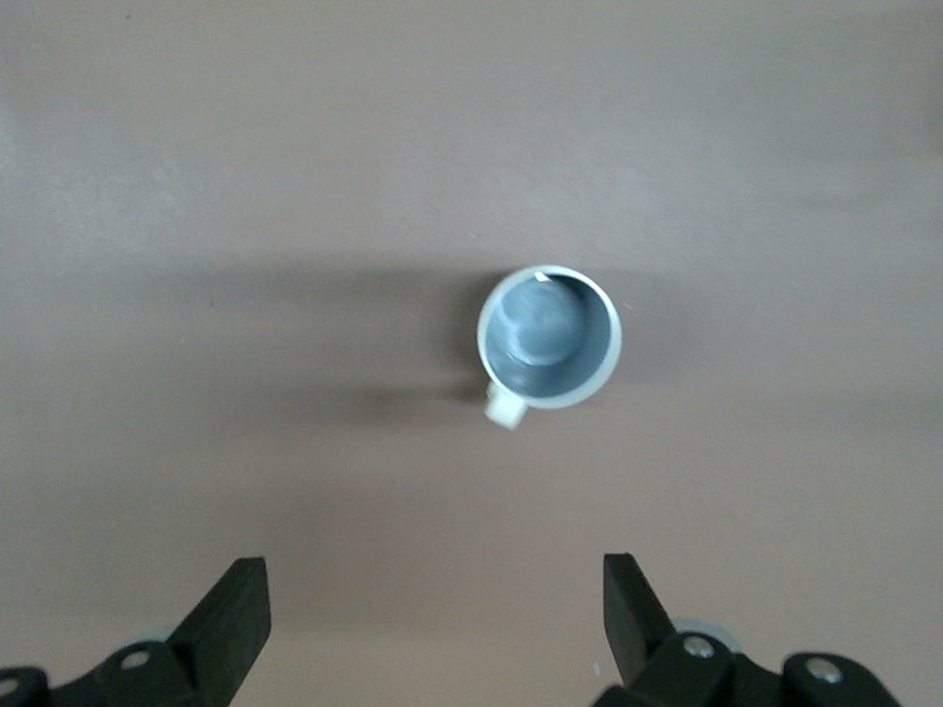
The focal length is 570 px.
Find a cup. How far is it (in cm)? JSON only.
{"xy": [548, 323], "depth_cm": 41.6}
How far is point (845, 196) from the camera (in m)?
0.39
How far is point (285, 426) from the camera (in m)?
0.45
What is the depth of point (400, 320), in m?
0.43
